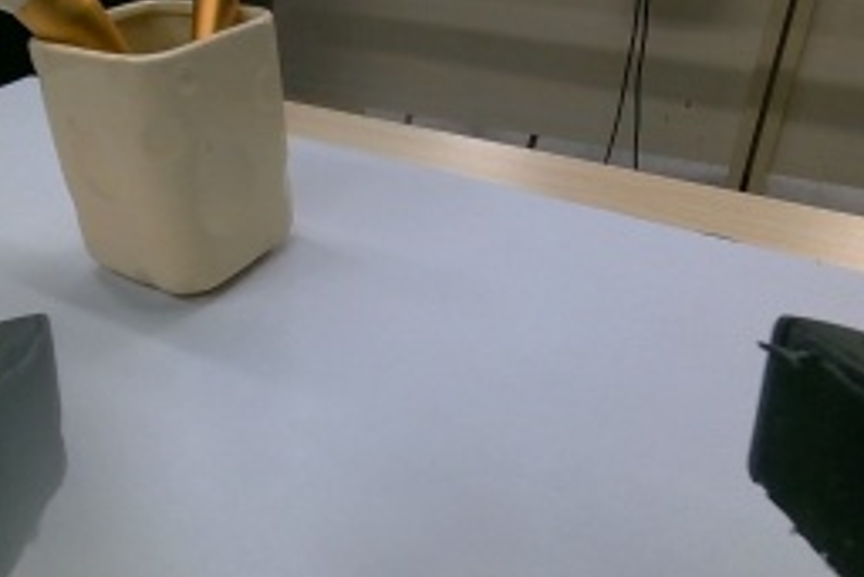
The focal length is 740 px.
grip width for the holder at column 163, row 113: 95 millimeters
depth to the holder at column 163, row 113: 271 millimeters
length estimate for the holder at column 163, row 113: 137 millimeters
